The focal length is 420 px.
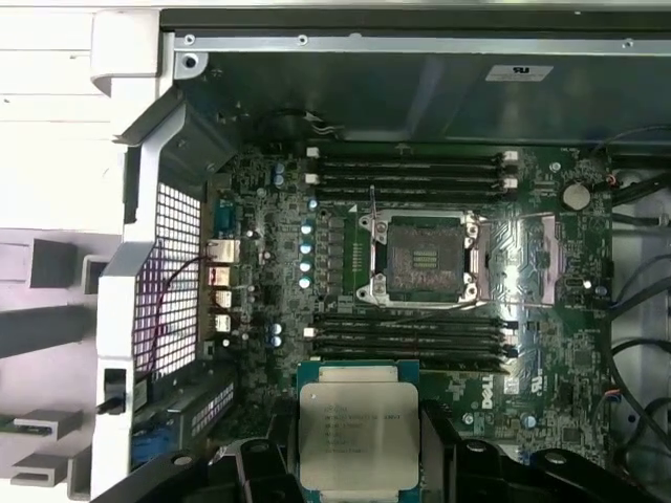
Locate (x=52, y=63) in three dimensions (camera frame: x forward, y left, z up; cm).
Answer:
(36.1, 24.9, 17.0)

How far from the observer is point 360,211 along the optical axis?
326mm

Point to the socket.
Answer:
(421,258)

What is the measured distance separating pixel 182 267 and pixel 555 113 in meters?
0.257

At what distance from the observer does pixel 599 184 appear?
31.3 cm

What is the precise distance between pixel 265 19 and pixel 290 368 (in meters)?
0.238

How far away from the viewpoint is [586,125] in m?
0.281

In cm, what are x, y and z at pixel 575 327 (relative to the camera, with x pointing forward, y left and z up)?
(31.5, -18.4, -5.4)

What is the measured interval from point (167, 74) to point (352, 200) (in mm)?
172

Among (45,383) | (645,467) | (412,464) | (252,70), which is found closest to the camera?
(412,464)

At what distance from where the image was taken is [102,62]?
0.601ft

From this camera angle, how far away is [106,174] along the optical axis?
1.162 feet

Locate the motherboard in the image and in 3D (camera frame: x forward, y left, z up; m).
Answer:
(545, 419), at (0.313, -0.160, -0.124)

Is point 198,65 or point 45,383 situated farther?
point 45,383

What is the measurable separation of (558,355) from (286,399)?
0.253m

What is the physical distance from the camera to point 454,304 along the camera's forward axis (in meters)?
0.318

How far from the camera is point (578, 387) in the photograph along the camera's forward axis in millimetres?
314

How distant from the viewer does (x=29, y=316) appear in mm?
289

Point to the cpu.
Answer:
(360, 436)
